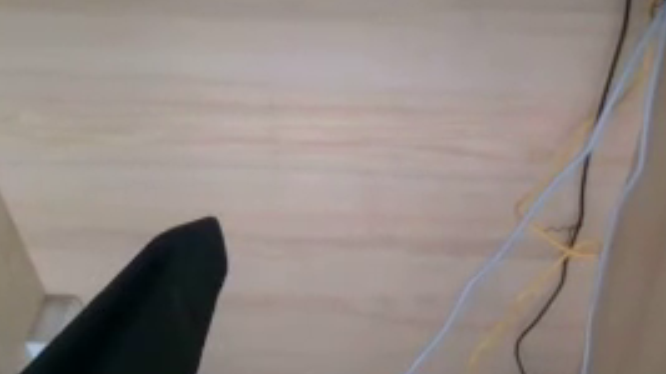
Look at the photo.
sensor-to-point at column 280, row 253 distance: 112 cm
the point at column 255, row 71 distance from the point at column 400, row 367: 53 cm
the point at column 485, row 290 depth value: 112 cm
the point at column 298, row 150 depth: 101 cm
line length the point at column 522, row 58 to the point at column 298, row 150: 28 cm
